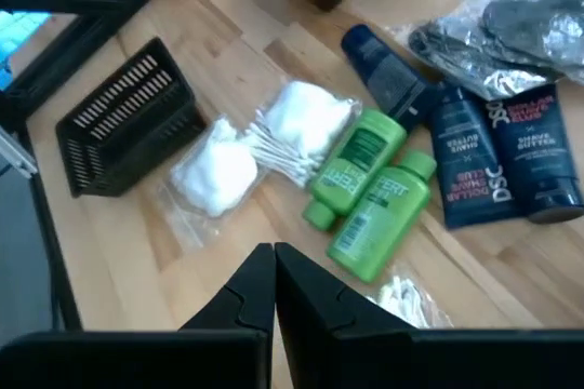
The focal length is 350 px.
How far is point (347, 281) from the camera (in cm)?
26.1
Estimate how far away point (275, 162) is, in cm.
30.4
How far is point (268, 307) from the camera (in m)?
0.065
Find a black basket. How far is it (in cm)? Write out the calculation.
Pixel: (135, 120)
Edges: (66, 170), (184, 80)
Apparent size = sqrt((184 - 66)**2 + (170 - 80)**2) = 148 px
Physical size ~ 15.8 cm
Distance = focal length * physical size / apparent size = 350 * 15.8 / 148 = 37.4 cm
